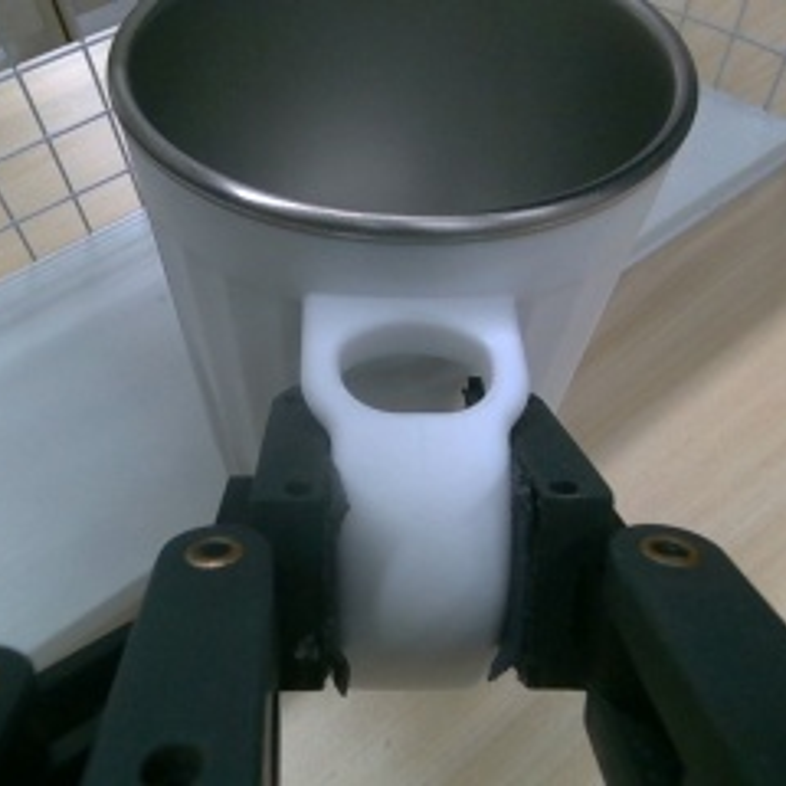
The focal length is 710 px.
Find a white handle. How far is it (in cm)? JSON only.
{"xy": [424, 463], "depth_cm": 7.6}
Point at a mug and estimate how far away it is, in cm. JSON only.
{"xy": [345, 243], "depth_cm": 8.1}
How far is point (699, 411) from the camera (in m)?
0.236
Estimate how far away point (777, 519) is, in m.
0.210
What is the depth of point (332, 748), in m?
0.181
